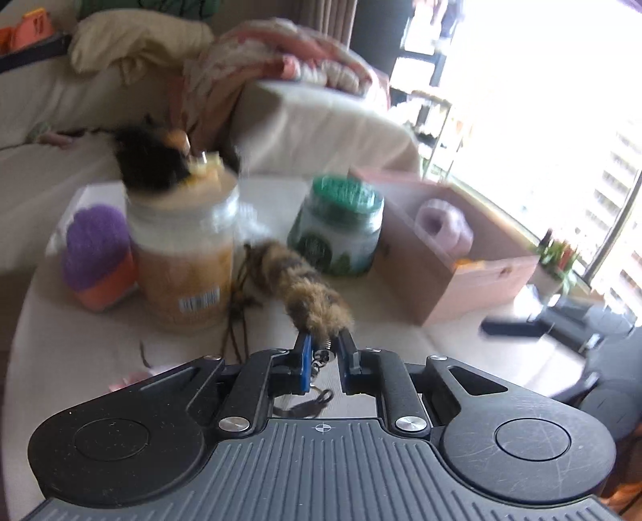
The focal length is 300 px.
The distance from the camera to the spot at 440,364 is 8.7 centimeters.
The z-distance from the camera to the spot at 494,412 is 6.0 centimeters.
Of the spot at 420,116 and the spot at 217,25, nearest the camera position is the spot at 217,25.
